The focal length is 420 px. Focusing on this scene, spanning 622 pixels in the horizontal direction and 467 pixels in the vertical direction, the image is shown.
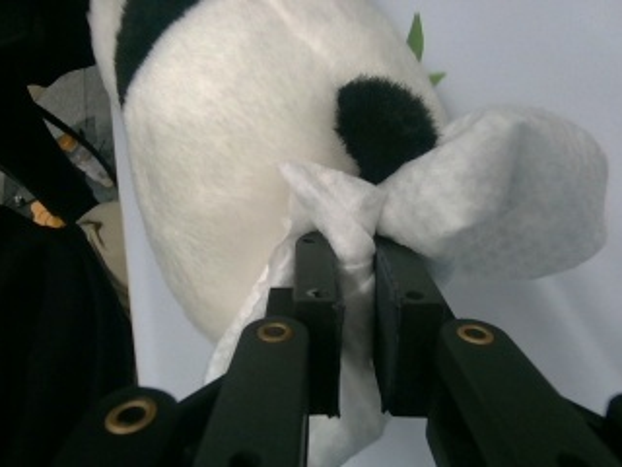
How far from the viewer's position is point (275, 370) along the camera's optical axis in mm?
61

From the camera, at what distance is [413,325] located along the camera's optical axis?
0.073 m

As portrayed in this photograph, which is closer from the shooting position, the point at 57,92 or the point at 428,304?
the point at 428,304

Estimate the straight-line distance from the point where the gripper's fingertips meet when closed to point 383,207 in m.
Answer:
0.019

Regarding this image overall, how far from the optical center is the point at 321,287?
79 mm

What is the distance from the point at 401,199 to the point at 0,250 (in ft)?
1.211

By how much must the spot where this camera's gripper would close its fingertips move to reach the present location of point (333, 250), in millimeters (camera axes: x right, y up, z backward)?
(-3, 3, 15)

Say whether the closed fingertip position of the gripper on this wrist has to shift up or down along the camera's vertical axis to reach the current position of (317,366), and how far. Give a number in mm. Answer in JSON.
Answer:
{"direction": "down", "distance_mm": 18}

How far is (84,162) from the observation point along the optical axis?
45.98 inches

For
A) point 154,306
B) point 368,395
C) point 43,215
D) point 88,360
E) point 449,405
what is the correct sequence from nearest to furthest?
point 449,405 → point 368,395 → point 154,306 → point 88,360 → point 43,215

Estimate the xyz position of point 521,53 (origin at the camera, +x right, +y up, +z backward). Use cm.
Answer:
(12.8, 11.0, -25.7)

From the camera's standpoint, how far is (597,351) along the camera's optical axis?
17.5 centimetres

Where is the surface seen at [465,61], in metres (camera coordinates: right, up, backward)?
(0.097, 0.109, -0.266)

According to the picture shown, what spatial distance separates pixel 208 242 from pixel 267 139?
36 millimetres

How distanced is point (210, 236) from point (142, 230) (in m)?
0.166

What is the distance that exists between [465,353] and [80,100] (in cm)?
177.1

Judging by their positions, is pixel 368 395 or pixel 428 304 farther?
pixel 368 395

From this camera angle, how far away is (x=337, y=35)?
0.129 m

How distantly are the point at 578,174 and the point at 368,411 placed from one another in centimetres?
6.9

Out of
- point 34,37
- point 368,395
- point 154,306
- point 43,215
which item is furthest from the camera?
point 43,215

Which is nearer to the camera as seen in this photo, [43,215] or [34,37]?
[34,37]

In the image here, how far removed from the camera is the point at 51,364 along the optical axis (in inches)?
12.09

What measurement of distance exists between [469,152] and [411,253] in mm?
24

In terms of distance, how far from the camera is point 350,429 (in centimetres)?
9.3

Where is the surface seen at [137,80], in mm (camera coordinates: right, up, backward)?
(-58, 51, -139)

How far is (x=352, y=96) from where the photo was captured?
10.8 centimetres

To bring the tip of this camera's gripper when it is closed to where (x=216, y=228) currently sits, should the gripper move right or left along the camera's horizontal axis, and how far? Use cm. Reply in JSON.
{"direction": "left", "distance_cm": 3.6}
